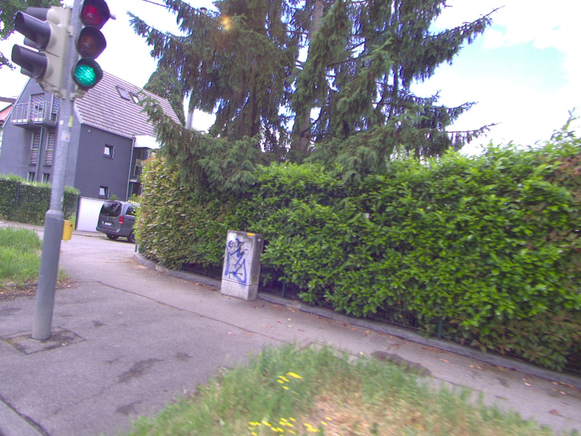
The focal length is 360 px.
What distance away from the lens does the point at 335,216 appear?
5.71 metres

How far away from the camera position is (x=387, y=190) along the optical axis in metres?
5.38

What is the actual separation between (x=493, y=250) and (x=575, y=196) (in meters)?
1.02

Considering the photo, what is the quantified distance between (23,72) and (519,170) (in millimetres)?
5803

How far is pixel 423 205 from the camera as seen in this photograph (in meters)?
5.19

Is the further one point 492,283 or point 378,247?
point 378,247

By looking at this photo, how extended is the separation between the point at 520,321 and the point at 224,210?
194 inches

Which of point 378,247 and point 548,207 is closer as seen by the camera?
point 548,207

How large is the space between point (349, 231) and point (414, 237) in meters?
0.93

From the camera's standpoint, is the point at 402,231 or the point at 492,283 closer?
the point at 492,283

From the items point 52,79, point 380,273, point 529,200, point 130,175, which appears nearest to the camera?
point 52,79

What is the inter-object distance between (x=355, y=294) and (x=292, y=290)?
156cm

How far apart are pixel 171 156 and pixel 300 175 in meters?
2.27

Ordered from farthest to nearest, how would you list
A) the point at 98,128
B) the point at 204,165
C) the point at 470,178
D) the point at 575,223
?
the point at 98,128 > the point at 204,165 > the point at 470,178 > the point at 575,223

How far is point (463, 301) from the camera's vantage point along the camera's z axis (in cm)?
480

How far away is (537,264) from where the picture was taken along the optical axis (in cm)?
440

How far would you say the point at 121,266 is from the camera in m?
7.96

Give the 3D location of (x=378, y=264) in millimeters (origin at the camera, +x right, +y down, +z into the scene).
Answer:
(1301, 664, 5392)

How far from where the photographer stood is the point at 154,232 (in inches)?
315

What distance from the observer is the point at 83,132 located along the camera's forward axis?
22.7m

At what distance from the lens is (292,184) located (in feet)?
20.5

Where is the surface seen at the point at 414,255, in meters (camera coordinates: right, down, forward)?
(1.73, 0.51, 5.11)

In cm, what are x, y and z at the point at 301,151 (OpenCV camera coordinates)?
(22, -135, 762)
